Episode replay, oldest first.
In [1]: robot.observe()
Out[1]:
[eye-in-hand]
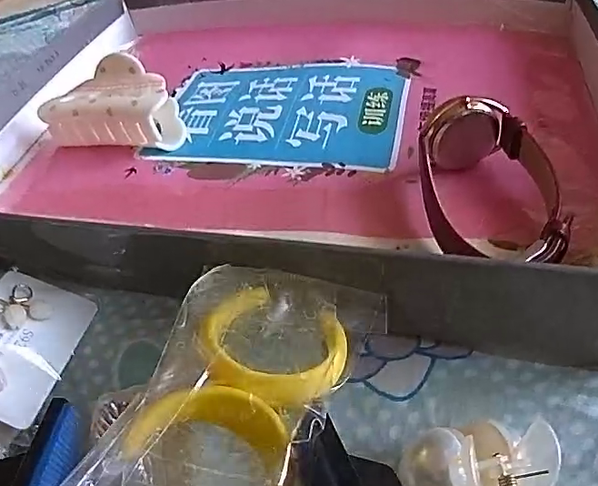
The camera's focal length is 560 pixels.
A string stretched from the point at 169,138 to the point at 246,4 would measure 13.5 cm.
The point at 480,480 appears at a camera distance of 12.0 cm.
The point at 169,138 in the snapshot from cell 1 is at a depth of 25.2 cm.
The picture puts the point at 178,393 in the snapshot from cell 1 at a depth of 11.5 cm.
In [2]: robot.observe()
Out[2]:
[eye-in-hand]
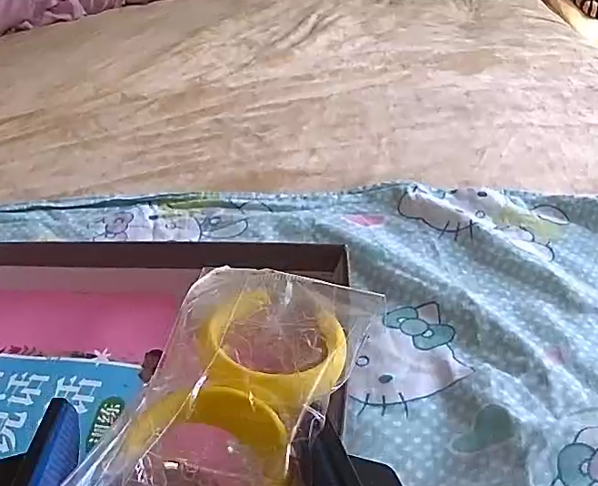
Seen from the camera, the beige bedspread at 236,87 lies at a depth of 65.1 cm.
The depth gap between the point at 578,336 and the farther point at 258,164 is 19.9 cm.
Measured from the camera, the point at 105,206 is 42.3 cm away.
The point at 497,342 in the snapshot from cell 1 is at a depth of 15.8 cm.
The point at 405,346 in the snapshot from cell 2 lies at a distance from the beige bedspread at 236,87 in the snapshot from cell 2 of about 45.3 cm.
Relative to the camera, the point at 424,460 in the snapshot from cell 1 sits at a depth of 12.9 cm.
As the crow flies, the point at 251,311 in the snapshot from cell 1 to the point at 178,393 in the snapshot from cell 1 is 3.4 cm.
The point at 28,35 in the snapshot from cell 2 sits 121.6 cm from the camera.
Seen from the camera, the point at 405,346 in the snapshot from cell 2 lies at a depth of 28.8 cm.
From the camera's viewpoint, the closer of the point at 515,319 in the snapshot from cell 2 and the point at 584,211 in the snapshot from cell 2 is the point at 515,319 in the snapshot from cell 2.
